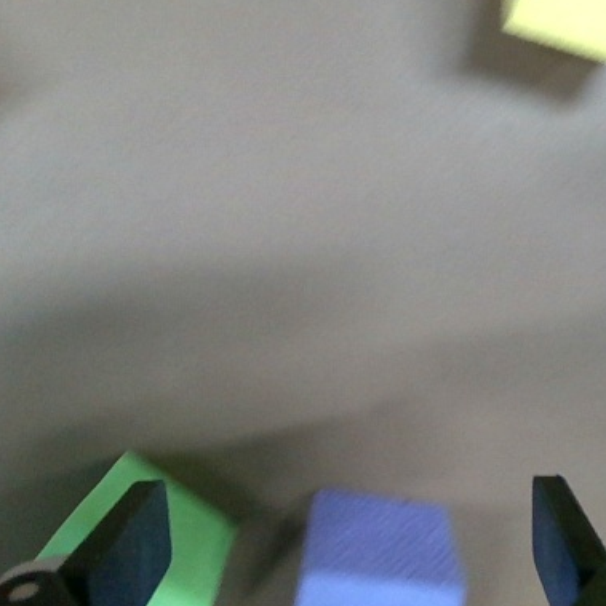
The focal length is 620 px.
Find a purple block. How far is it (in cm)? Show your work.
Location: (381, 566)
Edges: (303, 564), (464, 586)
Size in pixels = sqrt((464 - 303)^2 + (586 - 564)^2) = 162 px
Real size: about 6.0 cm
Depth = focal length * real size / size in pixels = 620 * 6.0 / 162 = 23.0 cm
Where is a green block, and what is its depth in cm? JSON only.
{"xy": [203, 534], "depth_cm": 25.6}
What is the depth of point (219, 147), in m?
0.256
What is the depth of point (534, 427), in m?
0.279
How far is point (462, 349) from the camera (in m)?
0.273
